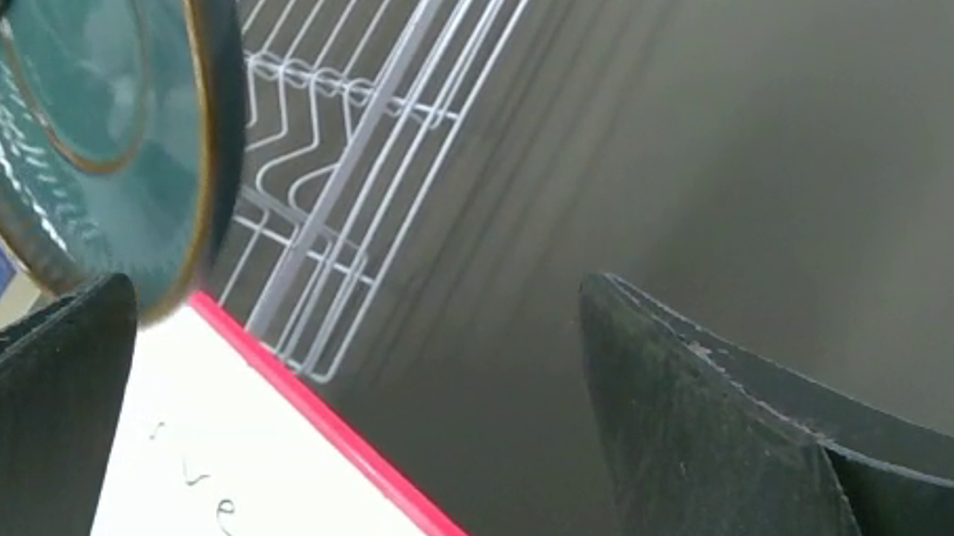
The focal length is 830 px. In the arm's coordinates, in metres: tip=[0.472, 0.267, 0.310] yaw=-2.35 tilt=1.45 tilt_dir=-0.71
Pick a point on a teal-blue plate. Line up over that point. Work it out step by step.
Teal-blue plate: at (93, 110)
Spot straight below the gripper: (679, 523)
Gap right in the image ≈ -0.060 m
Gap up in the image ≈ 0.051 m
Image right, in the arm's axes = (cos(yaw), sin(yaw)) = (cos(-2.35), sin(-2.35)) = (-0.703, -0.711)
Image up, in the arm's axes = (-sin(yaw), cos(yaw)) = (0.711, -0.703)
Move = gap right × image right + gap up × image up = -0.060 × (-0.703, -0.711) + 0.051 × (0.711, -0.703) = (0.078, 0.007) m
New position = tip + move = (0.472, 0.267) + (0.078, 0.007) = (0.550, 0.274) m
Distance to move = √(0.078² + 0.007²) = 0.078 m
Lined up before moving (within 0.02 m)? 0.078 ≥ 0.02, so no
